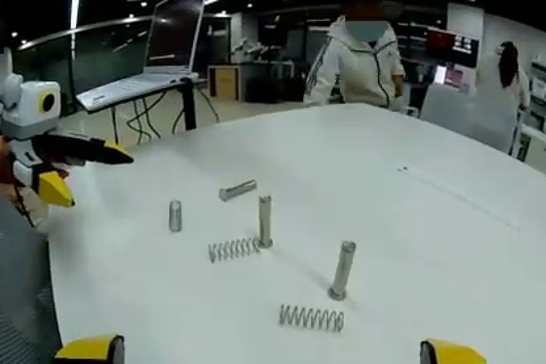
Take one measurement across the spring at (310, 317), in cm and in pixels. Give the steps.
Actual size ≈ 5.3 cm
Endpoints: (280, 314), (343, 322)
Size in pixels = √((343 − 280)² + (322 − 314)²) = 64 px
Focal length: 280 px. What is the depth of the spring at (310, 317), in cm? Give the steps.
Depth = focal length × actual size ÷ size in pixels = 280 × 5.3 ÷ 64 = 23.2 cm
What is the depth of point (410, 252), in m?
0.290
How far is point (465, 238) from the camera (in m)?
0.309
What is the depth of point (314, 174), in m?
0.460
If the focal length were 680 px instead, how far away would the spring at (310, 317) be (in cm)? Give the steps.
Depth = focal length × actual size ÷ size in pixels = 680 × 5.3 ÷ 64 = 56.3 cm
